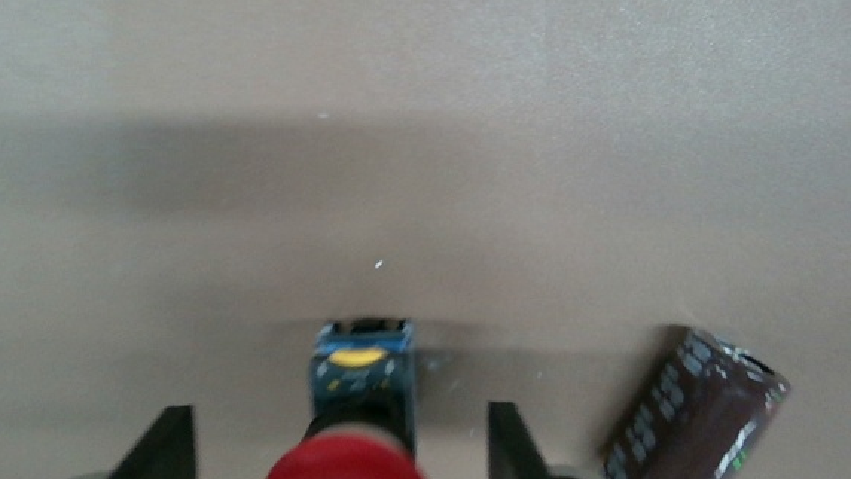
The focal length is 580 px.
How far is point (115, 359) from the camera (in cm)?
20.2
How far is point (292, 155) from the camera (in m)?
0.18
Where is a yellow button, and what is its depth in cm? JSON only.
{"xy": [347, 356], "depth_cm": 15.9}
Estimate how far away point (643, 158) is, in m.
0.18
